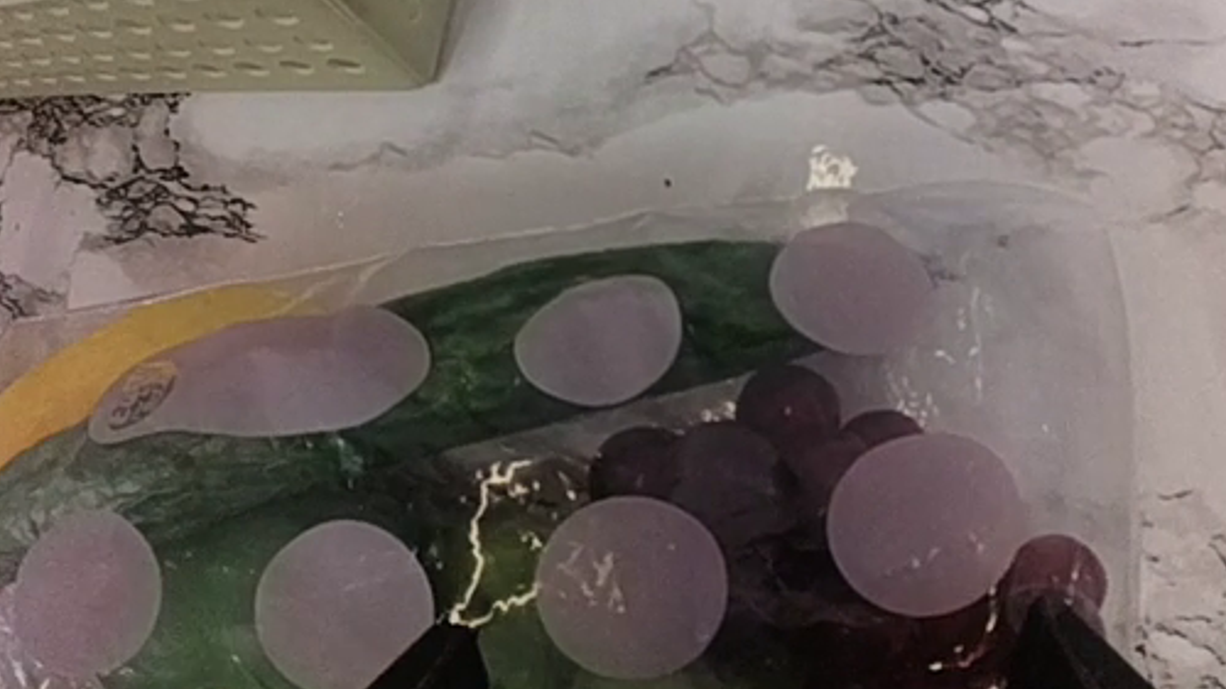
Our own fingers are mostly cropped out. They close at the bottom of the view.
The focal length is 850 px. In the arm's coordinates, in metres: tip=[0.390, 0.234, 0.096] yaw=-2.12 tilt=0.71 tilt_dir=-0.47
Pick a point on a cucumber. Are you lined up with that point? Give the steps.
Cucumber: pixel (175, 484)
Going straight down, the gripper lands at: (751, 656)
Gap right in the image ≈ -0.086 m
Gap up in the image ≈ 0.018 m
Image right, in the arm's axes = (cos(yaw), sin(yaw)) = (cos(-2.12), sin(-2.12)) = (-0.522, -0.853)
Image up, in the arm's axes = (-sin(yaw), cos(yaw)) = (0.853, -0.522)
Move = gap right · image right + gap up · image up = -0.086 · (-0.522, -0.853) + 0.018 · (0.853, -0.522) = (0.060, 0.064) m
Target = tip + move = (0.390, 0.234) + (0.060, 0.064) = (0.450, 0.298) m
Distance to move = √(0.060² + 0.064²) = 0.088 m
Lined up (within 0.02 m)? 0.088 ≥ 0.02, so no
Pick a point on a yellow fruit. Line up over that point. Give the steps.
Yellow fruit: pixel (60, 391)
Going straight down, the gripper lands at: (751, 656)
Gap right in the image ≈ -0.143 m
Gap up in the image ≈ 0.030 m
Image right, in the arm's axes = (cos(yaw), sin(yaw)) = (cos(-2.12), sin(-2.12)) = (-0.522, -0.853)
Image up, in the arm's axes = (-sin(yaw), cos(yaw)) = (0.853, -0.522)
Move = gap right · image right + gap up · image up = -0.143 · (-0.522, -0.853) + 0.030 · (0.853, -0.522) = (0.100, 0.106) m
Target = tip + move = (0.390, 0.234) + (0.100, 0.106) = (0.490, 0.340) m
Distance to move = √(0.100² + 0.106²) = 0.146 m
Lined up before the move (within 0.02 m)? 0.146 ≥ 0.02, so no
